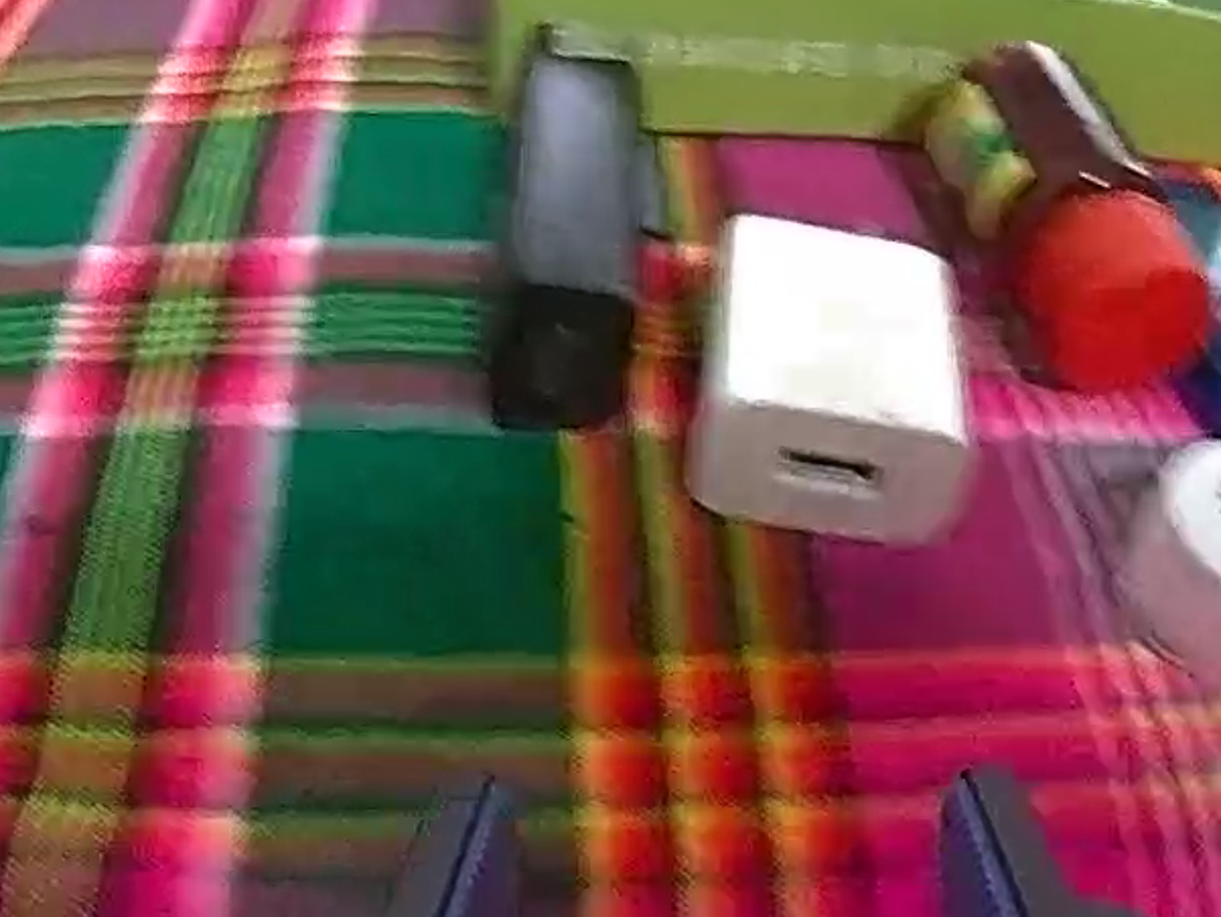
<question>If the white cube-shaped USB charger tows the red cap near x=1065, y=230 behind it, which way is the pair heading in the image, left or right?</question>
<answer>Left</answer>
<question>If the picture were mirrored top-to-bottom, would the red cap near x=1065, y=230 then sit nearer the bottom edge than the white cube-shaped USB charger?</question>
<answer>Yes</answer>
<question>Were the white cube-shaped USB charger exchanged with an item placed at the very middle of the picture, in which direction, right or left, would the white cube-shaped USB charger be carried?</question>
<answer>Left</answer>
